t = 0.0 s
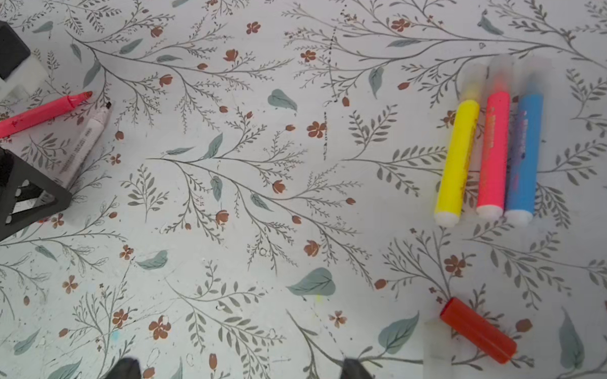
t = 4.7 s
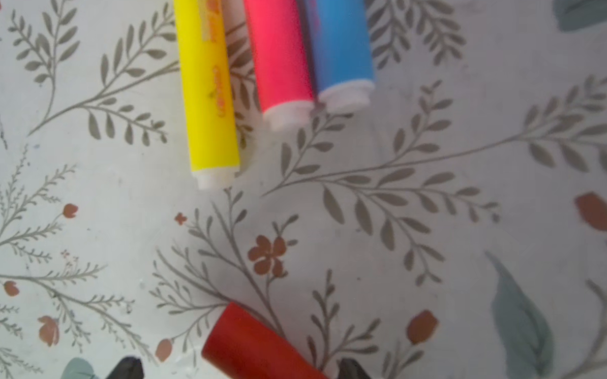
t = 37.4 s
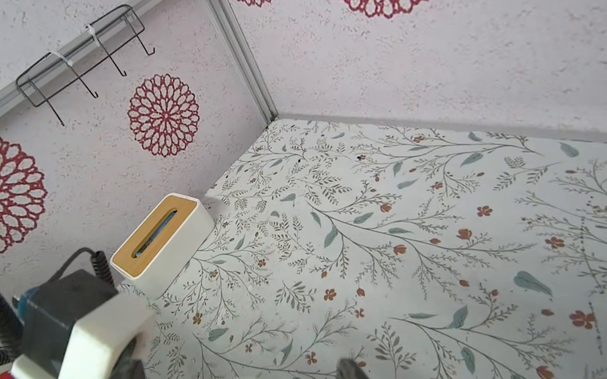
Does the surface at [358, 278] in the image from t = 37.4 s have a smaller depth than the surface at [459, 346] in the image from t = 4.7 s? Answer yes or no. no
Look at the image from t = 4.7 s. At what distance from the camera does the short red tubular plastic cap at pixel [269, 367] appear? 0.100 m
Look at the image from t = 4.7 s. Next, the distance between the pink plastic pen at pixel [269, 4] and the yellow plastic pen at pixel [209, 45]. 0.020 m
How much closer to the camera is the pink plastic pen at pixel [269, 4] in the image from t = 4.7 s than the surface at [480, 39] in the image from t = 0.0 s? 0.243 m
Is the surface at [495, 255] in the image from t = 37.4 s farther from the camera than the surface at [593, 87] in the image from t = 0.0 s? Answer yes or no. yes
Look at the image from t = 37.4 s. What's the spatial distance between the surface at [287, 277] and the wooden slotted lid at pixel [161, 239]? 0.246 m
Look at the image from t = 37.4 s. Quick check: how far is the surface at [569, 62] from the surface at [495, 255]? 0.255 m
